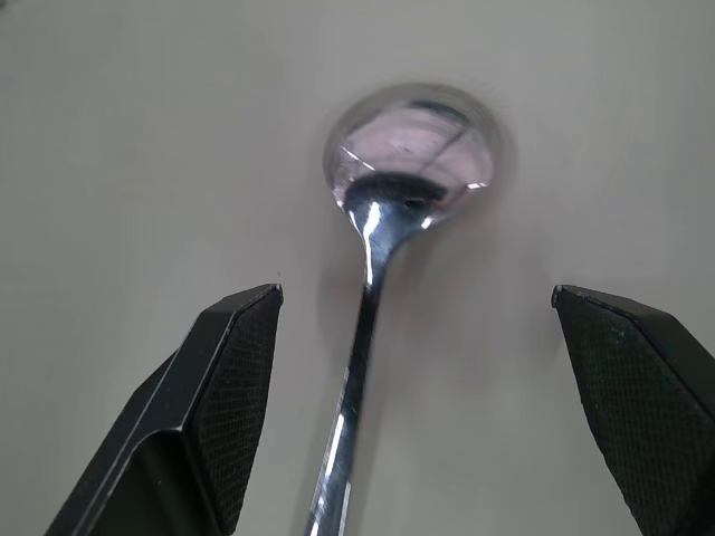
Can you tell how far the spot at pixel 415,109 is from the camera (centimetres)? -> about 12.0 cm
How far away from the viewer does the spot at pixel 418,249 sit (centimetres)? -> about 11.7 cm
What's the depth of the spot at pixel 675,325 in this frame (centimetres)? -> about 7.0 cm
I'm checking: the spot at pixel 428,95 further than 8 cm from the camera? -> yep
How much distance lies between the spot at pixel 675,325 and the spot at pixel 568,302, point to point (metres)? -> about 0.025 m
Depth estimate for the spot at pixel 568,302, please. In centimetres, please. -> about 9.5 cm
